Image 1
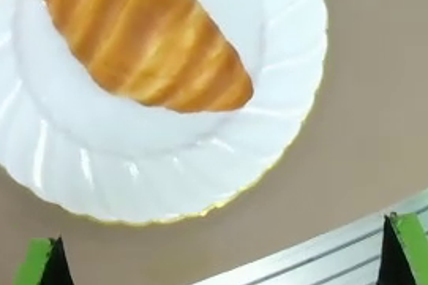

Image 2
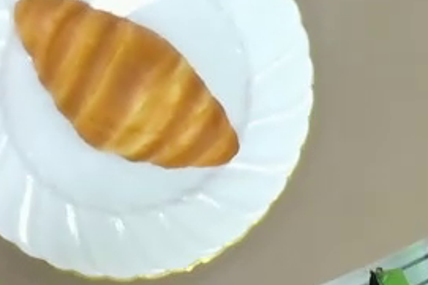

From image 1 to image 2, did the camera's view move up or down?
Up.
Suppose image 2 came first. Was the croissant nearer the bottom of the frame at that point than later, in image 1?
Yes.
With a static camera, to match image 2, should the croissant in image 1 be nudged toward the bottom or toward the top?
Toward the bottom.
